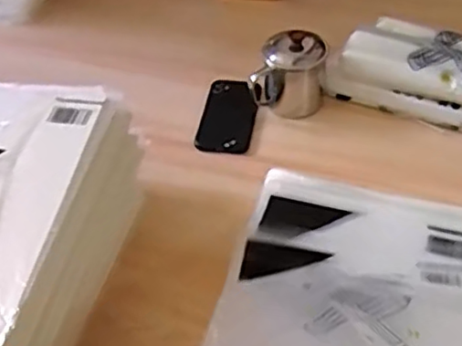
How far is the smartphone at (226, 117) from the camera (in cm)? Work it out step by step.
Edge pixels: (226, 79), (226, 154)
True span parallel to the image plane ≈ 10.8 cm
Span in pixels = 154 − 79 = 75 px
Focal length ≈ 620 px
Distance from the camera = focal length × true span / span in pixels = 620 × 10.8 / 75 = 89.3 cm
